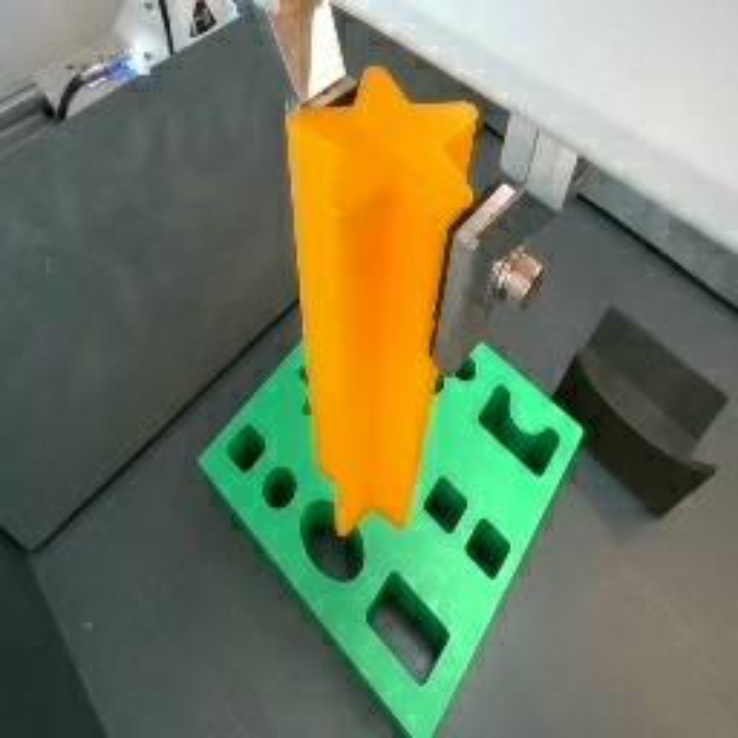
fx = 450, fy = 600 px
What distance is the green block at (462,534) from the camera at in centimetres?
Around 33.7 centimetres.

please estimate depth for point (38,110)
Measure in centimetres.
Around 66.0 centimetres.

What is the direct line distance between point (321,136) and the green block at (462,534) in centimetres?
Around 27.3 centimetres.

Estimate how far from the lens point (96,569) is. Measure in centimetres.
Around 37.4 centimetres.

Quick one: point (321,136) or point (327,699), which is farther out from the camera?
Point (327,699).

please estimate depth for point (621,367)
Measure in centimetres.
Around 44.8 centimetres.

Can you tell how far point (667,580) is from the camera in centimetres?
Around 37.3 centimetres.

